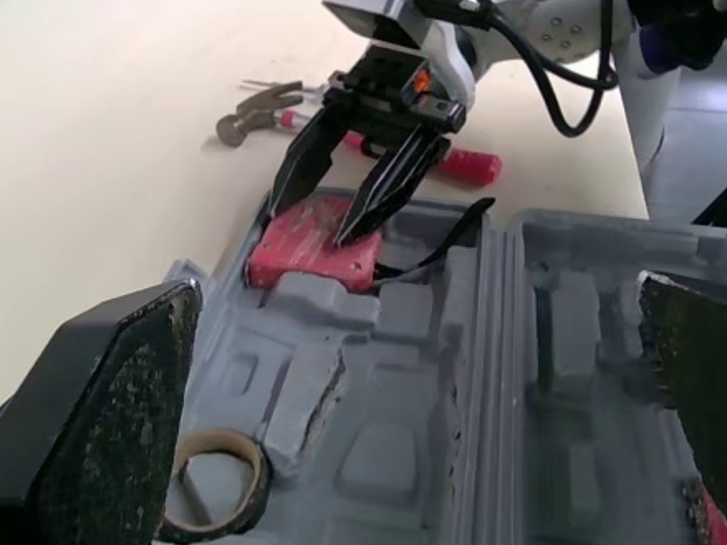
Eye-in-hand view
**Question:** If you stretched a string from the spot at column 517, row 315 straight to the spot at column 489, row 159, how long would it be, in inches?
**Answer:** About 4.7 in.

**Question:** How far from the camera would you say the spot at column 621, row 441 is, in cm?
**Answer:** Around 23.2 cm.

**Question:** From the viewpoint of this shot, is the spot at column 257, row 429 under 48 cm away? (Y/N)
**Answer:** Y

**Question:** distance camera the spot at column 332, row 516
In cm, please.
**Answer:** Depth: 21.0 cm.

